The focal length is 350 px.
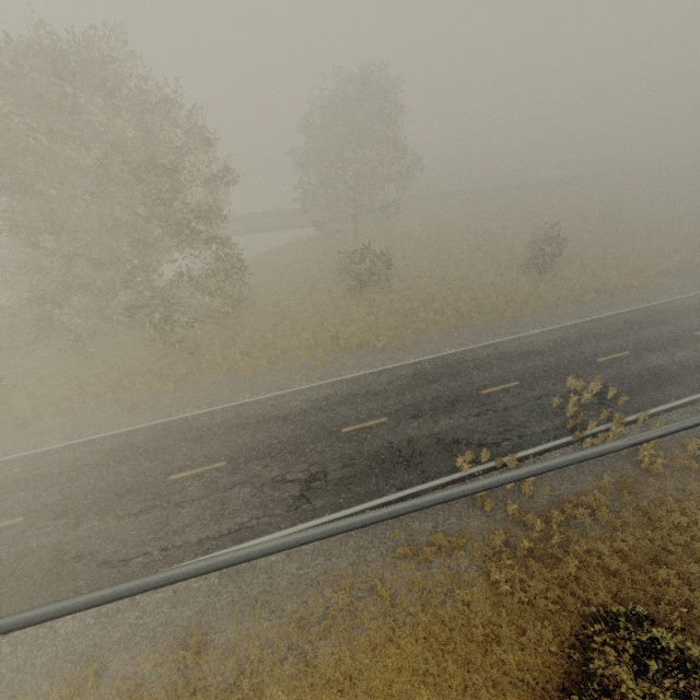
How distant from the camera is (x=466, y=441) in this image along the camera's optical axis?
15.4m

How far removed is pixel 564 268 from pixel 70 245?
110 ft

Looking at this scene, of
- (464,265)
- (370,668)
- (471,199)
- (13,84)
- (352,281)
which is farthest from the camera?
(471,199)

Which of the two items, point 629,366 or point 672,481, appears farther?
point 629,366

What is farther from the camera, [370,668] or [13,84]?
[13,84]

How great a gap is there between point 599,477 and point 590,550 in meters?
3.25

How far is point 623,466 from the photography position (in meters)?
14.5

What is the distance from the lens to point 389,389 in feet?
59.5

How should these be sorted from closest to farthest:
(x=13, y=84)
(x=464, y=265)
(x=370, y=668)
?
1. (x=370, y=668)
2. (x=13, y=84)
3. (x=464, y=265)

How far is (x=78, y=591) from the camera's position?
11336 mm

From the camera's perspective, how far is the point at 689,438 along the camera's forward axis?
1549 cm

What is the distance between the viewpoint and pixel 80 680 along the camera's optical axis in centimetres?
974

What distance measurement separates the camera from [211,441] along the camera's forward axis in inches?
624

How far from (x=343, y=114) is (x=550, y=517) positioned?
2945cm

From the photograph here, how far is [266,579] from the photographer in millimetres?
11594

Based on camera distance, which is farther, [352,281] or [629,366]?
[352,281]

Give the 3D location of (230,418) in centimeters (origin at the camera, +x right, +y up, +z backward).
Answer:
(-581, -331, -1697)

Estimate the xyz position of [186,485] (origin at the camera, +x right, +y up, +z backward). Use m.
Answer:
(-6.60, -5.45, -14.12)

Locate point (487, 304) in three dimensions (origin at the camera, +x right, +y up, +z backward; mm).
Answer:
(9682, 3202, -24688)

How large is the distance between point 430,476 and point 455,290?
16.3 m

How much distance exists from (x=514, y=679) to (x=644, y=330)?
20.8 m
